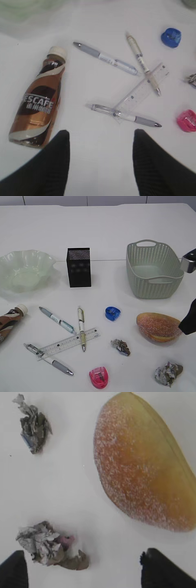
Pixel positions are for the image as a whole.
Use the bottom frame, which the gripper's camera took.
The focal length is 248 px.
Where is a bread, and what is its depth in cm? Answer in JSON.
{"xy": [148, 463], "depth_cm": 16.9}
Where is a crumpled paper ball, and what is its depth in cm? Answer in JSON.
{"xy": [44, 543], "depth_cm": 22.9}
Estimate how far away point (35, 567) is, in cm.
25.1
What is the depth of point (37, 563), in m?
0.251
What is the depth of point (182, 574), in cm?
9.2
